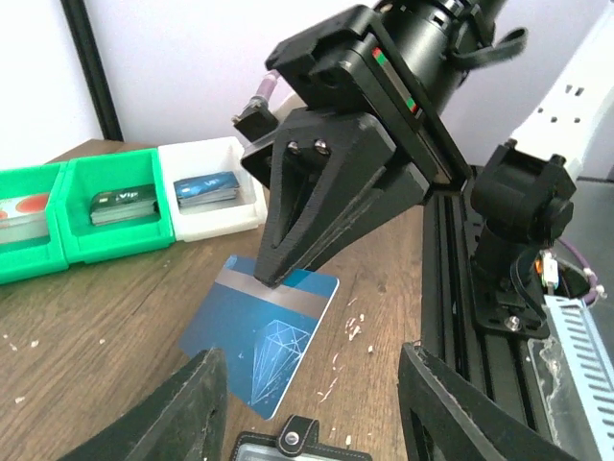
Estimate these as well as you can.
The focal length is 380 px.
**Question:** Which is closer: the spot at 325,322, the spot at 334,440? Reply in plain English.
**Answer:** Should be the spot at 334,440.

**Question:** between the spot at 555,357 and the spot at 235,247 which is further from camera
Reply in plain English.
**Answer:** It's the spot at 235,247.

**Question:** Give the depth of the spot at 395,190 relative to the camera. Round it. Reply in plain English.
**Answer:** Its depth is about 0.16 m.

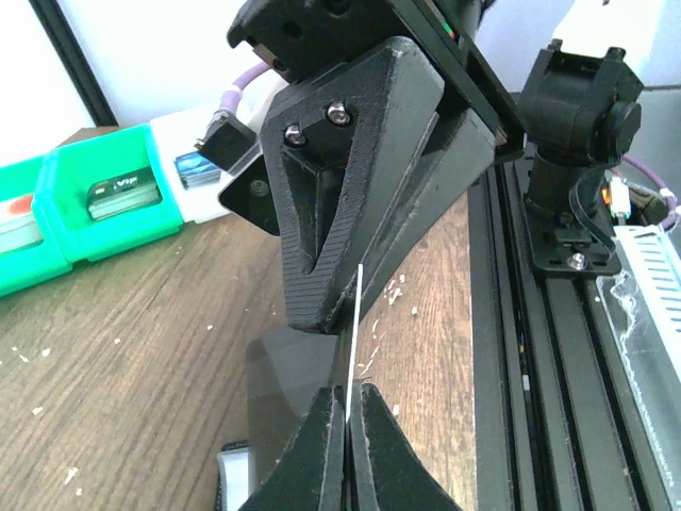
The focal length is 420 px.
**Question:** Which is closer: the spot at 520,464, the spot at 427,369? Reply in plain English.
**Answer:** Should be the spot at 520,464.

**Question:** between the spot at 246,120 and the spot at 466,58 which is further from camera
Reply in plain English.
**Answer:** It's the spot at 246,120.

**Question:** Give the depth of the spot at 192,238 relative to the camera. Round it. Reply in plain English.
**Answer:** Its depth is about 0.47 m.

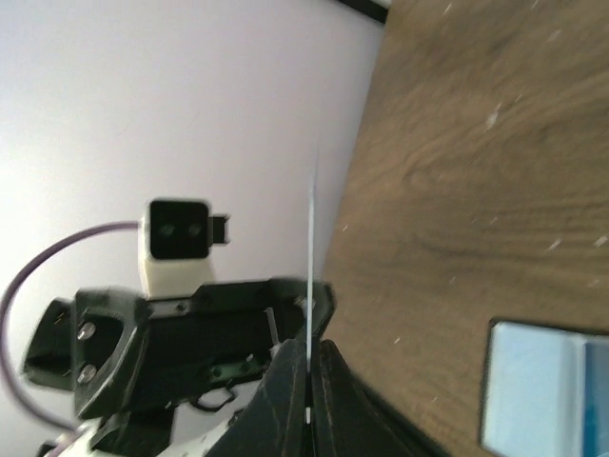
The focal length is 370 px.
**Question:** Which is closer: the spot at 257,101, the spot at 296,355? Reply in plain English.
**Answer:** Should be the spot at 296,355.

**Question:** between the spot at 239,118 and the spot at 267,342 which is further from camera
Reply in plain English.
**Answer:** It's the spot at 239,118.

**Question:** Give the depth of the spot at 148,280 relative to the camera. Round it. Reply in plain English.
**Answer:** Its depth is about 0.24 m.

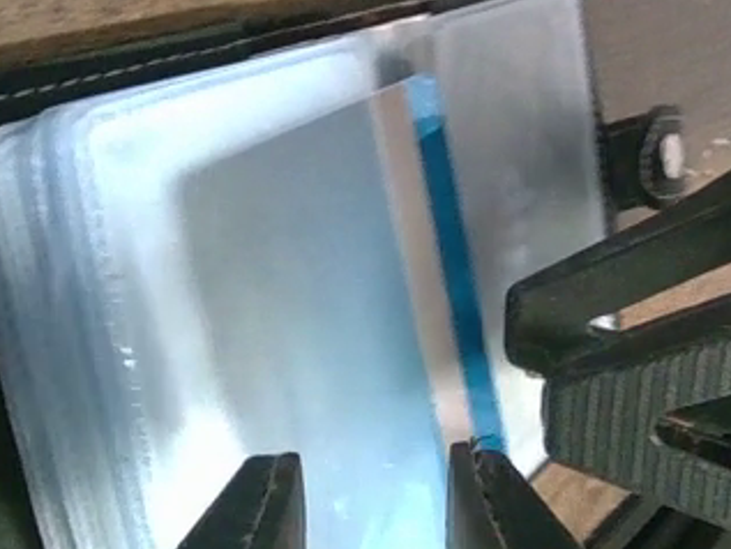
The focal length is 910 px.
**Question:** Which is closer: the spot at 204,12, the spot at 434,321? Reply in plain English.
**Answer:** Should be the spot at 204,12.

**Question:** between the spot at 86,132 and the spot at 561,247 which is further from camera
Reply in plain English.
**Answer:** It's the spot at 561,247.

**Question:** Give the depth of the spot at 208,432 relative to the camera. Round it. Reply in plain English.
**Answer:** Its depth is about 0.12 m.

